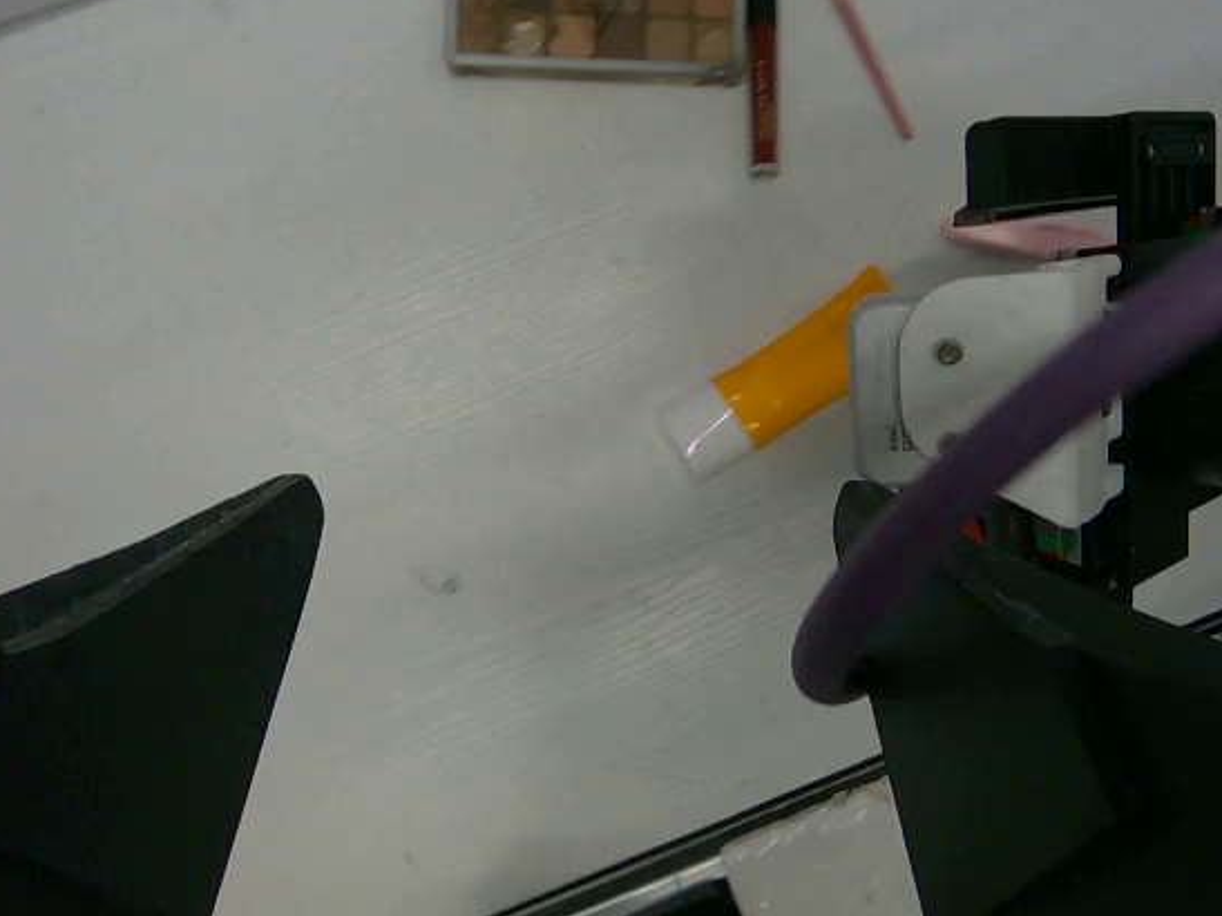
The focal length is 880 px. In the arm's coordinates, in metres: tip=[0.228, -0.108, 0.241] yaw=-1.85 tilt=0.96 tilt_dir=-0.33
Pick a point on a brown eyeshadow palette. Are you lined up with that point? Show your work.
Brown eyeshadow palette: at (555, 14)
Where the gripper would land if it went straight down: (562, 473)
Gap right in the image: about -0.005 m
Gap up in the image: about 0.197 m
Image right, in the arm's axes = (cos(yaw), sin(yaw)) = (cos(-1.85), sin(-1.85)) = (-0.276, -0.961)
Image up, in the arm's axes = (-sin(yaw), cos(yaw)) = (0.961, -0.276)
Move = gap right * image right + gap up * image up = -0.005 * (-0.276, -0.961) + 0.197 * (0.961, -0.276) = (0.191, -0.050) m
Goal = tip + move = (0.228, -0.108) + (0.191, -0.050) = (0.419, -0.158) m
Length of the move = sqrt(0.191^2 + (-0.050)^2) = 0.197 m
Lined up (within 0.02 m)? 0.197 >= 0.02, so no
